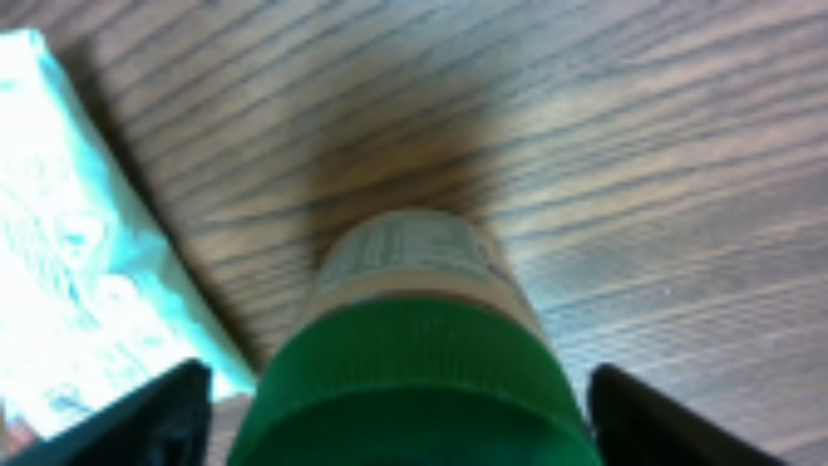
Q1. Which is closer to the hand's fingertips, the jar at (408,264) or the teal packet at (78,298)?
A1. the jar

